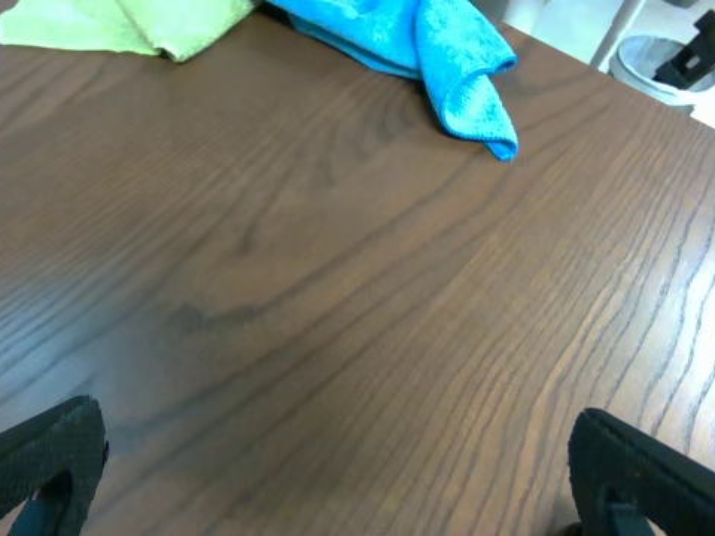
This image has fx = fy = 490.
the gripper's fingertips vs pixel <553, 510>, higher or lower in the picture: higher
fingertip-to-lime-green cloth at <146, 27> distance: 14.4 inches
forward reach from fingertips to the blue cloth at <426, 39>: 12.2 inches
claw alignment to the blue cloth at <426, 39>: 2.5 inches to the right, 3.0 inches up
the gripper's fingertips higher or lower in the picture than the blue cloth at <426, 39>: lower
